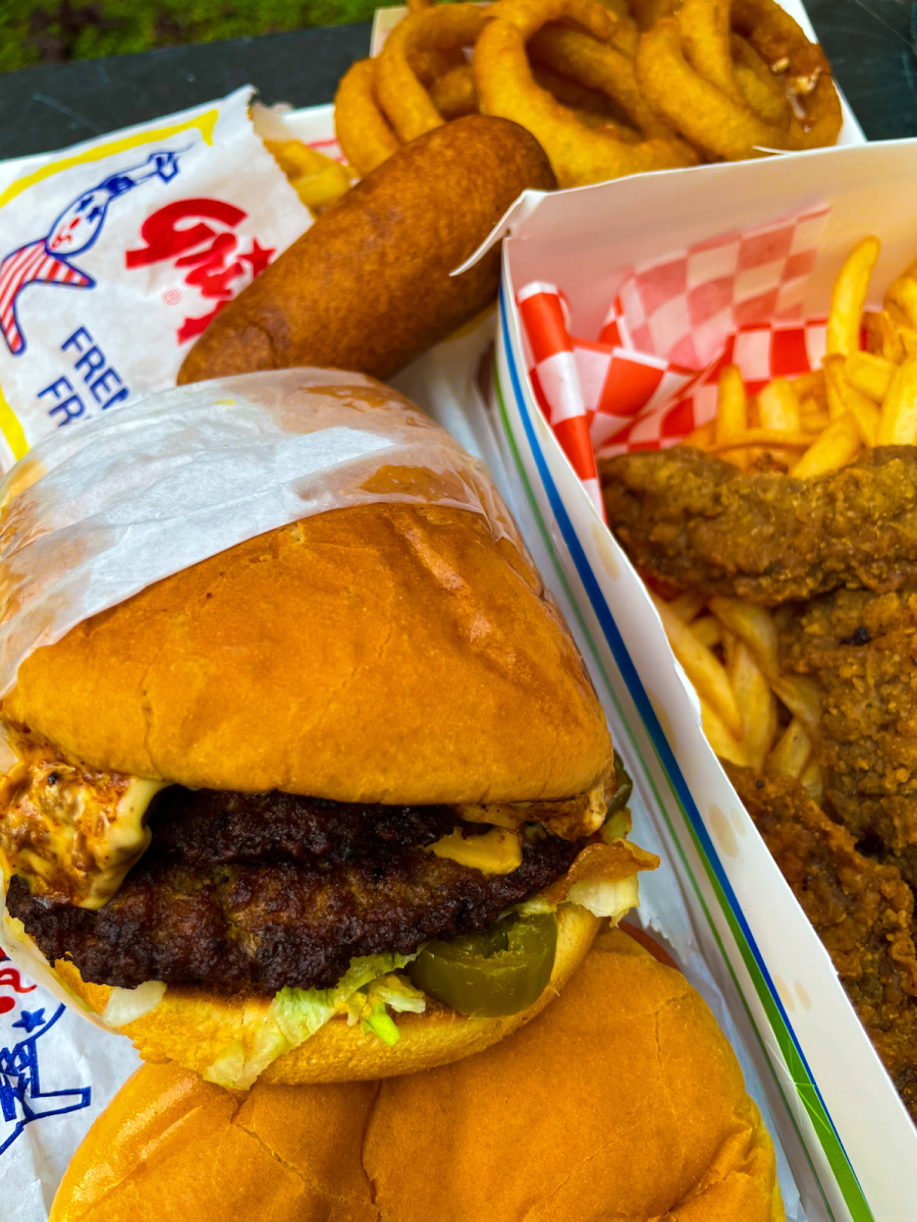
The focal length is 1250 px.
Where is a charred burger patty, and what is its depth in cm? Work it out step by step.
Position in the image: (281, 893)
Edge pixels: (12, 912), (585, 844)
Apparent size = √((585 - 12)² + (912 - 844)²) = 577 px
Actual size ≈ 10.9 cm
Distance from the camera = focal length · actual size / apparent size = 1250 · 10.9 / 577 = 23.6 cm
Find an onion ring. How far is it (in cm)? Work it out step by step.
Position in the image: (702, 102)
Edge pixels: (637, 48), (765, 154)
Apparent size = √((765 - 637)² + (154 - 48)²) = 166 px
Actual size ≈ 4.4 cm
Distance from the camera = focal length · actual size / apparent size = 1250 · 4.4 / 166 = 33.1 cm
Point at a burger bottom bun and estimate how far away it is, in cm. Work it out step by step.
Position in the image: (334, 1044)
Edge pixels: (81, 1000), (554, 996)
Apparent size = √((554 - 81)² + (1000 - 996)²) = 473 px
Actual size ≈ 9.2 cm
Distance from the camera = focal length · actual size / apparent size = 1250 · 9.2 / 473 = 24.3 cm
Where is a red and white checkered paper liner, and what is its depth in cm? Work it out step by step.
Position in the image: (675, 340)
Edge pixels: (543, 410), (826, 222)
Apparent size = √((826 - 543)² + (410 - 222)²) = 340 px
Actual size ≈ 9.3 cm
Distance from the camera = focal length · actual size / apparent size = 1250 · 9.3 / 340 = 34.2 cm
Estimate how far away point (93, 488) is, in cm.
26.2
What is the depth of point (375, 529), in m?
0.248
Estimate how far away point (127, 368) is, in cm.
34.2
